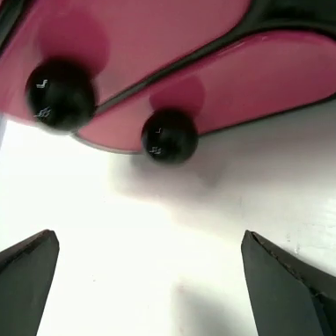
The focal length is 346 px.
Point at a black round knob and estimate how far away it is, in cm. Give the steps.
Location: (169, 136)
Opposite edges: (142, 136), (198, 136)
Apparent span = 198 - 142 = 56 px
True span ≈ 2.9 cm
Distance = focal length · true span / apparent span = 346 · 2.9 / 56 = 17.9 cm
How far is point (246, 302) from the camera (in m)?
0.164
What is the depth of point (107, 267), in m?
0.271
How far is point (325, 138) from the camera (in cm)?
15.1
